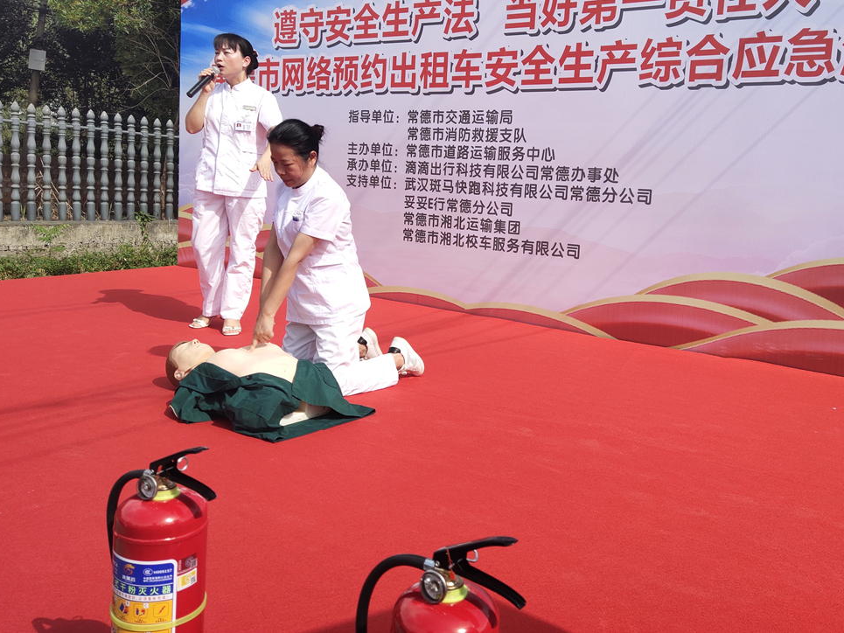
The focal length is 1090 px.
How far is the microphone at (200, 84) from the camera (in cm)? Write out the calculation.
Edge pixels: (187, 96), (217, 67)
True size parallel to the image plane ~ 22.0 cm
Apparent size = sqrt((217 - 187)**2 + (96 - 67)**2) = 42 px
Depth = focal length * true size / apparent size = 1090 * 22.0 / 42 = 571.0 cm
